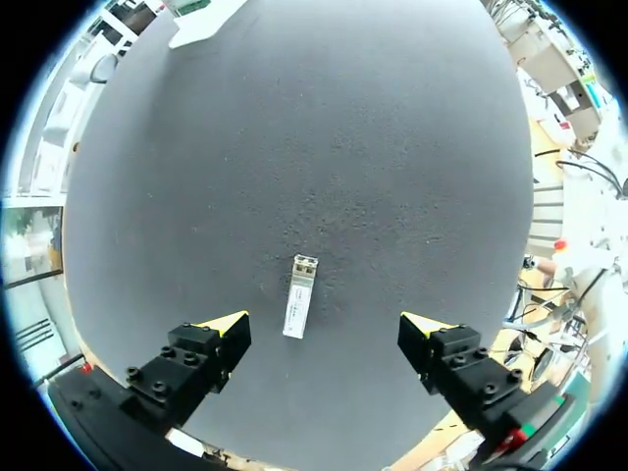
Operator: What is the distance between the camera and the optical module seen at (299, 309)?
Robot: roughly 12.8cm
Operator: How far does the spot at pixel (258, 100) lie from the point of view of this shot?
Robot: roughly 12.6cm
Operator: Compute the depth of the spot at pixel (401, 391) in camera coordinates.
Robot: roughly 13.9cm
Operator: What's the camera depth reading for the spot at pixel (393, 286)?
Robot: roughly 13.3cm
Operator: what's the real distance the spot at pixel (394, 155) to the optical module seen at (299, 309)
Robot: roughly 12.2cm
